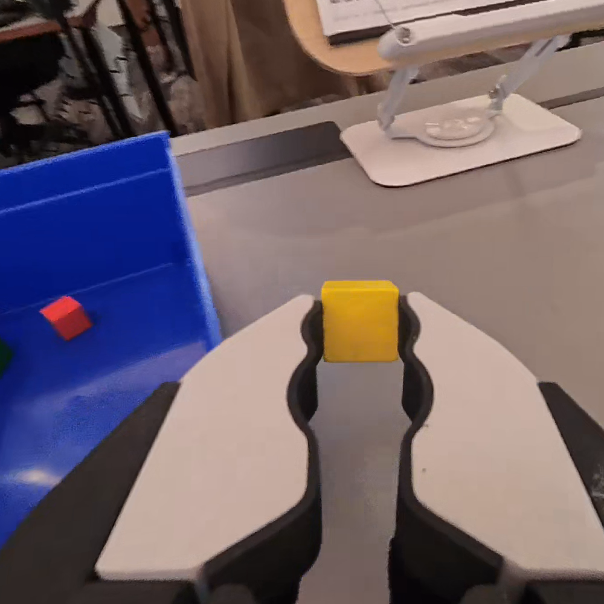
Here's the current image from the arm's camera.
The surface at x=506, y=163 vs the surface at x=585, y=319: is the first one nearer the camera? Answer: no
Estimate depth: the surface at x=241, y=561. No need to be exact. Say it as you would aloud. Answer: six centimetres
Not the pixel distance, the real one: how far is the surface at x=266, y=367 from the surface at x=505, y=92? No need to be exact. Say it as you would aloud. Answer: fifty-five centimetres
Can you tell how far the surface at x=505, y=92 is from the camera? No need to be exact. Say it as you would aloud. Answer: fifty-three centimetres
